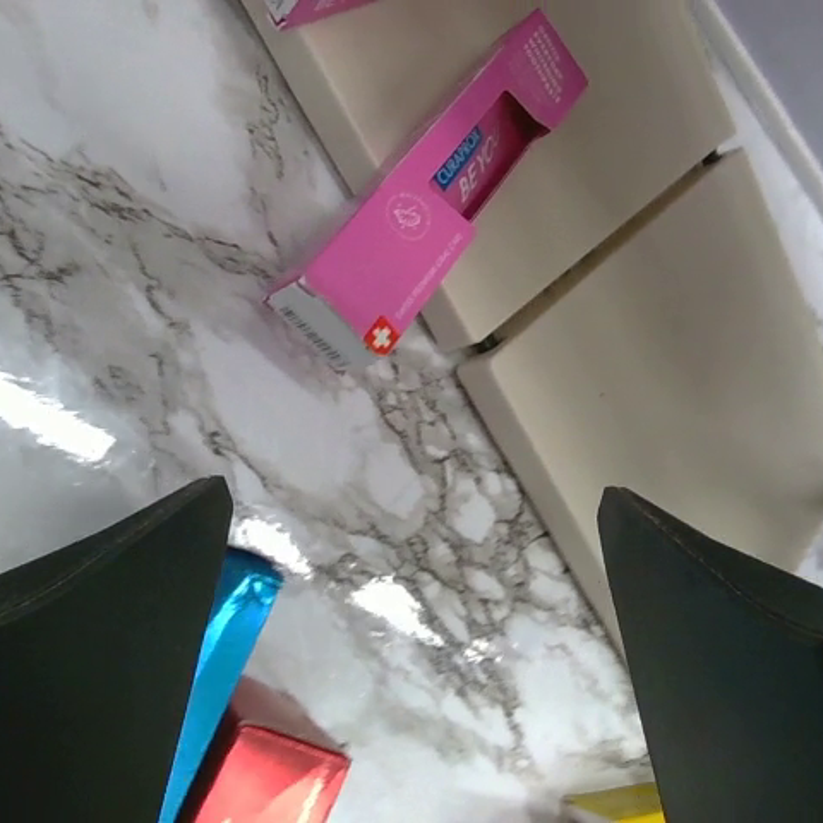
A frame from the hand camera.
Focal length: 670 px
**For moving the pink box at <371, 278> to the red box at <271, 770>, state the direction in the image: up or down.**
down

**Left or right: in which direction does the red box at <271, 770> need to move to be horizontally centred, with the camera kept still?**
right

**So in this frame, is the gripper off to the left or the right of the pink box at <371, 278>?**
right

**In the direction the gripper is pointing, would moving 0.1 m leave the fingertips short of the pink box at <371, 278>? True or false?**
false

